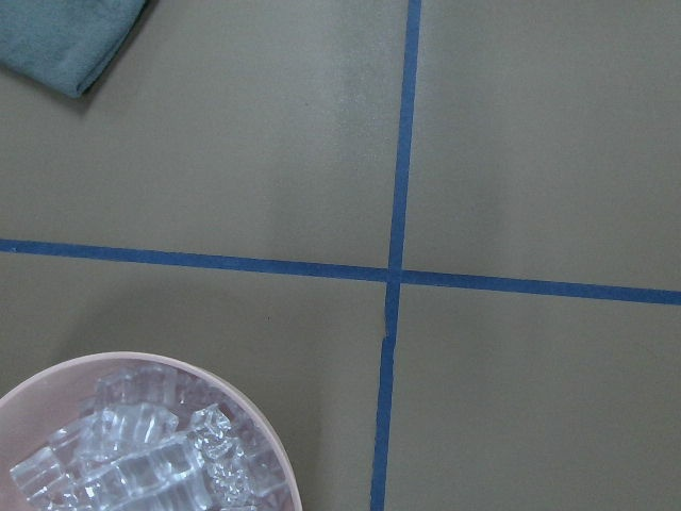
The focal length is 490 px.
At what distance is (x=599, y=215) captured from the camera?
0.36 meters

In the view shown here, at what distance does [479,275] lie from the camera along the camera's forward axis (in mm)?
361

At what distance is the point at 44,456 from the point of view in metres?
0.31

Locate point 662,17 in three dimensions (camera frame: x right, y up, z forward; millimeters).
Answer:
(248, 183, 378)

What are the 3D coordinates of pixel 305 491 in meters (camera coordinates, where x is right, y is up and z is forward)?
(-0.025, -0.168, 0.348)

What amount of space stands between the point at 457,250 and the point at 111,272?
0.26 meters

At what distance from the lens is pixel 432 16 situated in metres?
0.38

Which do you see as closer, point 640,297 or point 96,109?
point 640,297

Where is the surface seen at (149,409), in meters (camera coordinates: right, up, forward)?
(-0.116, -0.094, 0.297)

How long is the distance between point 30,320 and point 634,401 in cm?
44.5

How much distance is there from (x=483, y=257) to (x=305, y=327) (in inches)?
5.53

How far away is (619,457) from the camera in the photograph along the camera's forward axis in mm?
344

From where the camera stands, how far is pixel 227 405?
1.000 feet

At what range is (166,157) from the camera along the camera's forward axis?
1.243 feet

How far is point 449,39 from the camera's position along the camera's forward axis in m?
0.38

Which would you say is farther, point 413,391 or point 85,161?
point 85,161

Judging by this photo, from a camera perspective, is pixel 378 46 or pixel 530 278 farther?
pixel 378 46

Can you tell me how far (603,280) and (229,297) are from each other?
0.28m

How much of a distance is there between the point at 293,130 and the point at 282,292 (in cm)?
12.4

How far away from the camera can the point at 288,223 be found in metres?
0.37

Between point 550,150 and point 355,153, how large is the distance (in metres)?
0.15
